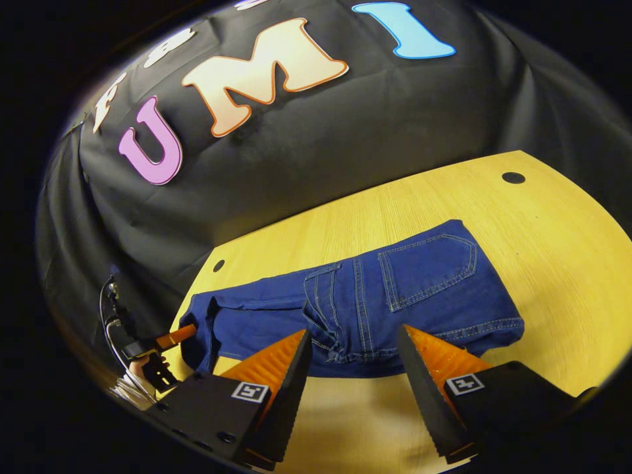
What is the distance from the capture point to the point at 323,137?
451 mm

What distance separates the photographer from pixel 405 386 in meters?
0.163

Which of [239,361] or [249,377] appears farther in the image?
[239,361]

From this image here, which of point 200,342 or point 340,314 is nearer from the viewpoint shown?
point 340,314

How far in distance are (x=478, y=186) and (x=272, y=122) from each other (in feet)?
1.641

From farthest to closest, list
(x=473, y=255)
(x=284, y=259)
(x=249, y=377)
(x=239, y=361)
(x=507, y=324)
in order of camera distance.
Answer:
(x=284, y=259), (x=239, y=361), (x=473, y=255), (x=507, y=324), (x=249, y=377)

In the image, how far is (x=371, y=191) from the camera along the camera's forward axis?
0.537 meters

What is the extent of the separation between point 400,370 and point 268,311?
0.248 metres

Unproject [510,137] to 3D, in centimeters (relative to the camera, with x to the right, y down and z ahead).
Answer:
(51.5, -32.9, 32.6)

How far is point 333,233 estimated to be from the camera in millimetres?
470

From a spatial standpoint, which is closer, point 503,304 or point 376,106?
point 503,304

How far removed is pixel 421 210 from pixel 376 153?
0.205 m

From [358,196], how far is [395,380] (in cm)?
48.7

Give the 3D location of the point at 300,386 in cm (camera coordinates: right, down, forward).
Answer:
(-1.4, 9.8, 9.4)

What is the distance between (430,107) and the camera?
1.123 ft

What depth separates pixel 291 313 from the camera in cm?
32.2

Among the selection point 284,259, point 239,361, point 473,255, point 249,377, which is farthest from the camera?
point 284,259

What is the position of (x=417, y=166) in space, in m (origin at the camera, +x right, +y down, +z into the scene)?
(0.257, -0.213, 0.478)

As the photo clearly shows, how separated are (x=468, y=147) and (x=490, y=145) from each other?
0.254 ft

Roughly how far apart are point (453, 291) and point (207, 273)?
69.1cm

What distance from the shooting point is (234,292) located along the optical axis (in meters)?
0.430

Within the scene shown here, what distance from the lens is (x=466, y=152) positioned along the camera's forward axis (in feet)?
1.342

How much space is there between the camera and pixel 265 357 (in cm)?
10.3
